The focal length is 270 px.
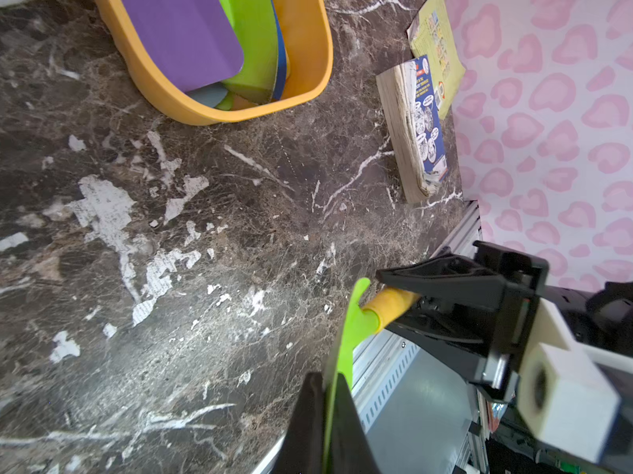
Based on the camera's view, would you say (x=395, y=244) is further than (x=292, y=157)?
Yes

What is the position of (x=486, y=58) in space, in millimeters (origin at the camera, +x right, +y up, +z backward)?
(375, 368, -570)

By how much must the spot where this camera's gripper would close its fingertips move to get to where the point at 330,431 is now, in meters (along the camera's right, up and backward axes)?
(0.001, 0.003, 0.027)

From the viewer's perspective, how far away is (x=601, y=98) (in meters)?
0.481

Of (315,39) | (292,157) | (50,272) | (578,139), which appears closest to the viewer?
(50,272)

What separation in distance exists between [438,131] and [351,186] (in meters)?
0.214

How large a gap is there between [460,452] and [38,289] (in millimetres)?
870

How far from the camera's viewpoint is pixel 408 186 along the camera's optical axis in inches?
17.07

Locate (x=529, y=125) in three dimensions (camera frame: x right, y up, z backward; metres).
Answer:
(0.470, 0.230, -0.566)

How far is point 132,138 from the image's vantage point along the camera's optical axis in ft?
0.648

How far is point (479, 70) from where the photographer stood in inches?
23.10

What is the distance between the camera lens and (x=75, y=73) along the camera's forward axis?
177mm

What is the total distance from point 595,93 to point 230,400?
2.503 feet

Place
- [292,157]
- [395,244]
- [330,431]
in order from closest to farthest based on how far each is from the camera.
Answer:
[330,431]
[292,157]
[395,244]

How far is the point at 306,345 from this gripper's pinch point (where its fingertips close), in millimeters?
229

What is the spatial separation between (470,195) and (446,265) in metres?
0.616

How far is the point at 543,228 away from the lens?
2.076ft

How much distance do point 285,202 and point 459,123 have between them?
1.932ft

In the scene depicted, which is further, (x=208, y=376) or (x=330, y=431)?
(x=208, y=376)

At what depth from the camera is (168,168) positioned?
0.700 feet

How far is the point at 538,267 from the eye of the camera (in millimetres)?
168

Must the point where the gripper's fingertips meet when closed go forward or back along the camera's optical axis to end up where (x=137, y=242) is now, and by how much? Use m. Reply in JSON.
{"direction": "forward", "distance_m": 0.107}

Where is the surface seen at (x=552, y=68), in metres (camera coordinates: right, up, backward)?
(0.469, 0.313, -0.508)

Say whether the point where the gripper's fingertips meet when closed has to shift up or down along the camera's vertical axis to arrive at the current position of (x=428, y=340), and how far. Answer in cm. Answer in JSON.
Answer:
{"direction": "down", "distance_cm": 1.9}

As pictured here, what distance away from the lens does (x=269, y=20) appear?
21.8cm

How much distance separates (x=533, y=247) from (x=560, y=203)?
0.410ft
